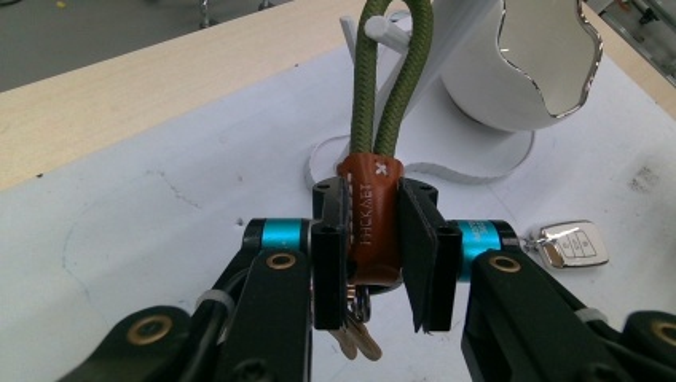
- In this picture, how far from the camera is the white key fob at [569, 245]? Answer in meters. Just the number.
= 0.286
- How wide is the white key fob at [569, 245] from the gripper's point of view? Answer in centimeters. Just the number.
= 3.8
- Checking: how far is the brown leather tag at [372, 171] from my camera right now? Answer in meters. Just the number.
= 0.113
